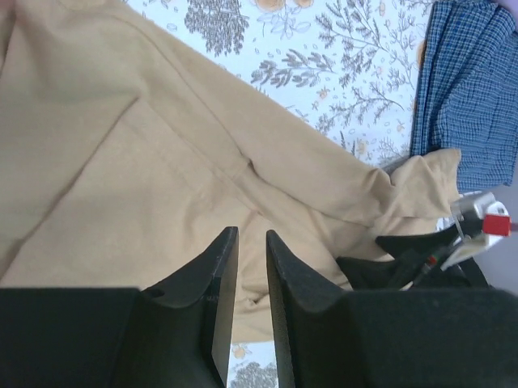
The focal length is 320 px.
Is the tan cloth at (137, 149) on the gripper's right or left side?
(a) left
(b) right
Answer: (a)
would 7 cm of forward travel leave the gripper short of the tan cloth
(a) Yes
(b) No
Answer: (a)
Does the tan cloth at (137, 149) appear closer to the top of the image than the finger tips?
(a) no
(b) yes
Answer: (b)
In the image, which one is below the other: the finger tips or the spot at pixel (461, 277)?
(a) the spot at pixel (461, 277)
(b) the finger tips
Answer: (a)
